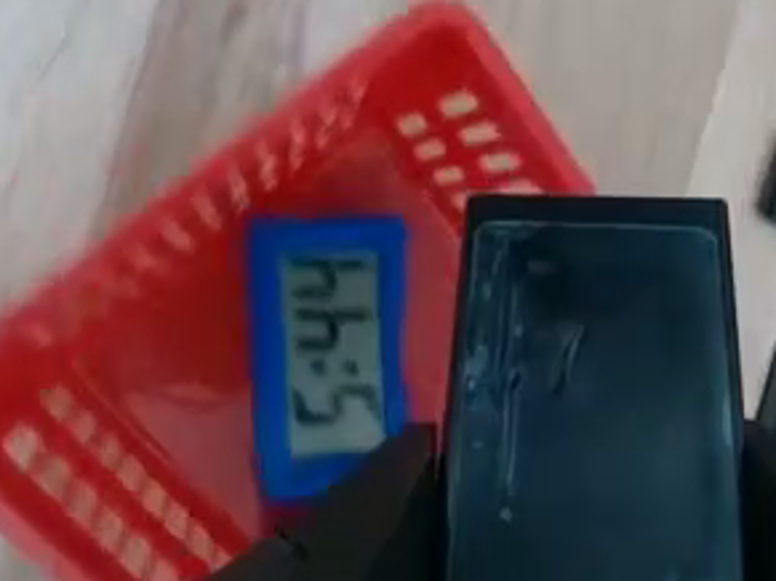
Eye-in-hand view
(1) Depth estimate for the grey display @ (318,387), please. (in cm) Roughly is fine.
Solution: around 18 centimeters
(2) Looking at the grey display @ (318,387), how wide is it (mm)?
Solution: around 19 millimeters
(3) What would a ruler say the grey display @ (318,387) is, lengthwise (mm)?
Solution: around 41 millimeters
